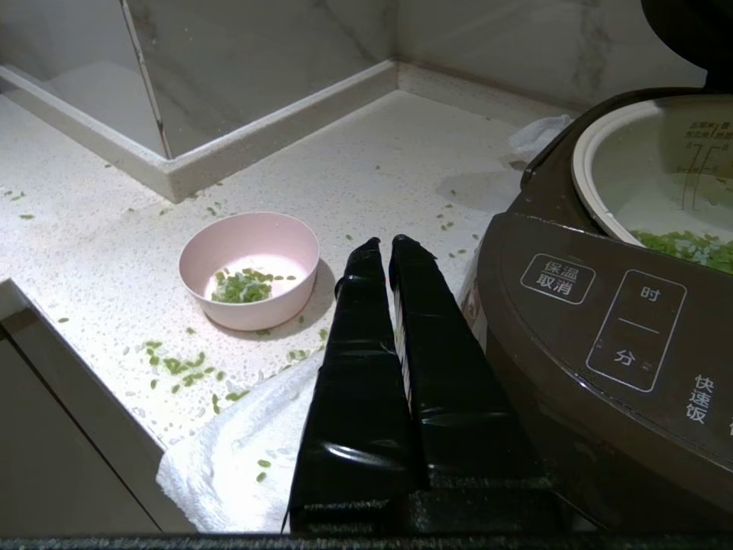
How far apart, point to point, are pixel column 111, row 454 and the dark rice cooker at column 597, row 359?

70.4 cm.

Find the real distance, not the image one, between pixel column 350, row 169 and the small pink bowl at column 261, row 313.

27.1 cm.

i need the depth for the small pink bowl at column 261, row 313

37.9 cm.

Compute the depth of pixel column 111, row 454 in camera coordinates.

66.9 cm.

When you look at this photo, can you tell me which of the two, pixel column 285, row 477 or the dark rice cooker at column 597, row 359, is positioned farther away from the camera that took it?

Pixel column 285, row 477.

